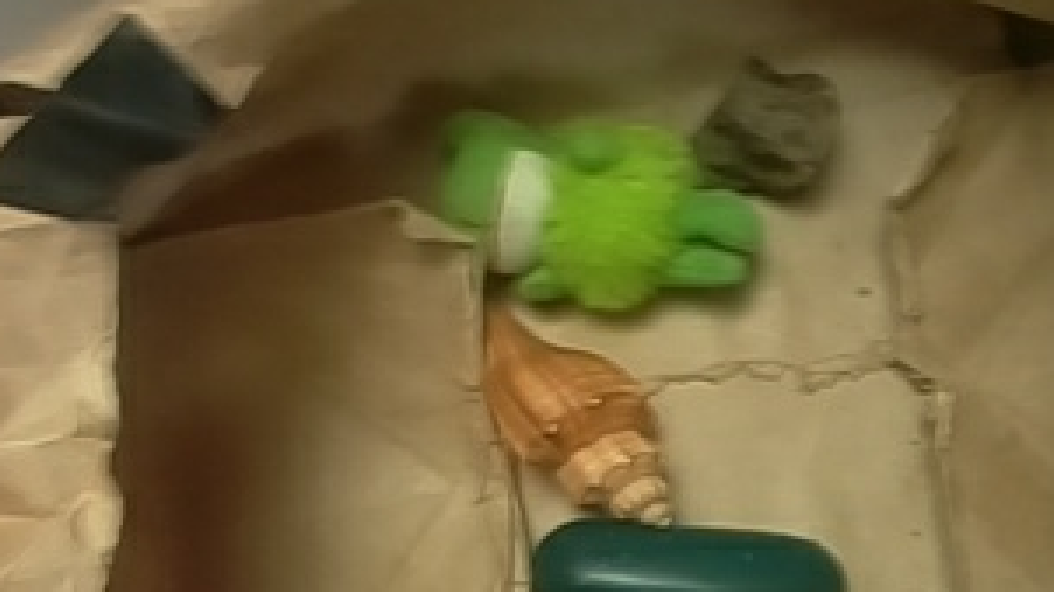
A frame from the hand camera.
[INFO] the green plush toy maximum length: 2.9 in
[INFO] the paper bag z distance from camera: 11.1 in
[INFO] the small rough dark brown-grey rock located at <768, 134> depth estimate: 10.6 in
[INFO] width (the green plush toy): 1.7 in
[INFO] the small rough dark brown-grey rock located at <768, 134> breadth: 1.2 in
